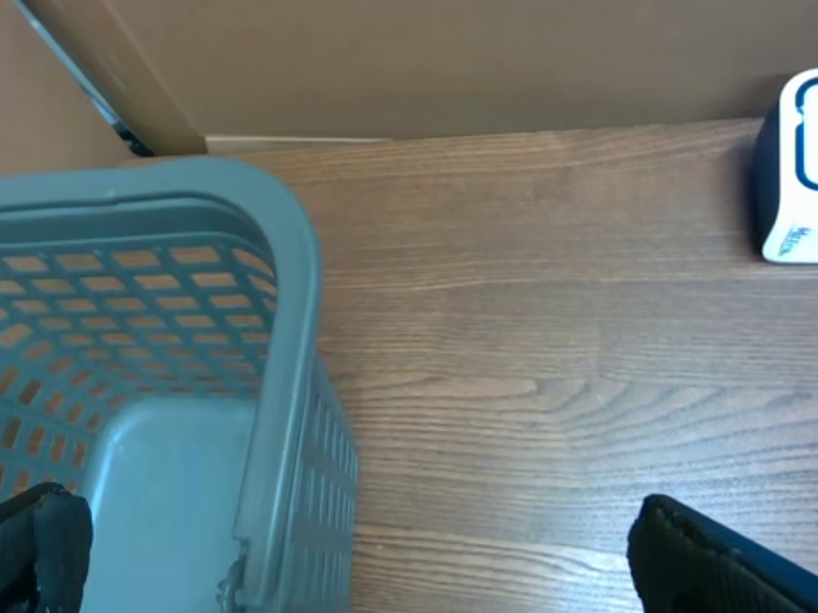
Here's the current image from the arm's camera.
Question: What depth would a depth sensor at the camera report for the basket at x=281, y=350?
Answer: approximately 20.4 cm

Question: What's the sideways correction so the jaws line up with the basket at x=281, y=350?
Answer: 2.5 cm to the left

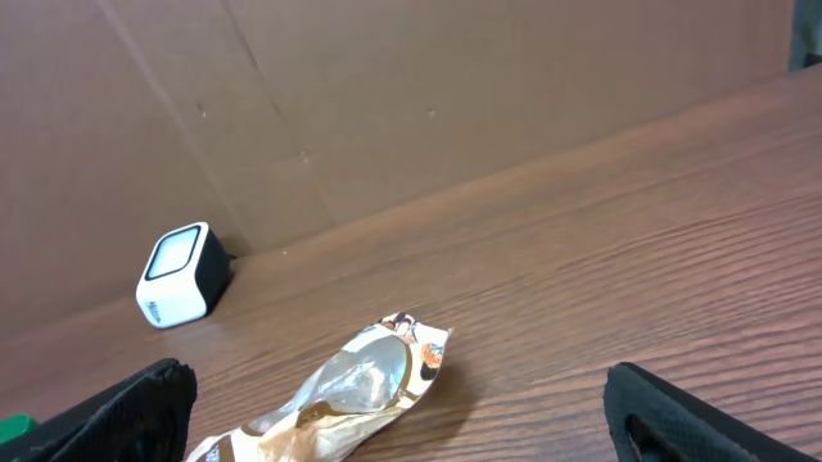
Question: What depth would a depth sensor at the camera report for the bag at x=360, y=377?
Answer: approximately 27.6 cm

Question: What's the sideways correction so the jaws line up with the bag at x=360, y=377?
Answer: 3.2 cm to the left

